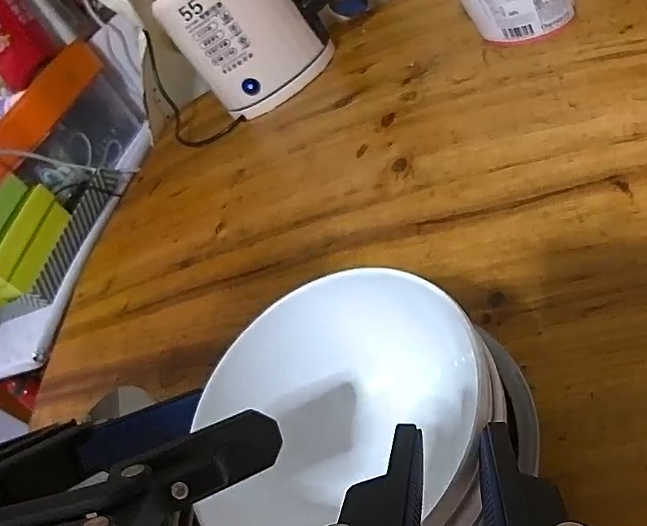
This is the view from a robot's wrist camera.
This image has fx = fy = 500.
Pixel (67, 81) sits 70.6 cm from the camera.
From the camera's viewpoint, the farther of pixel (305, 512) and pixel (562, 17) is pixel (562, 17).
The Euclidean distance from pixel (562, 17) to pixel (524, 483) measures 37.5 cm.
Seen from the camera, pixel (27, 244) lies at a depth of 63.6 cm.
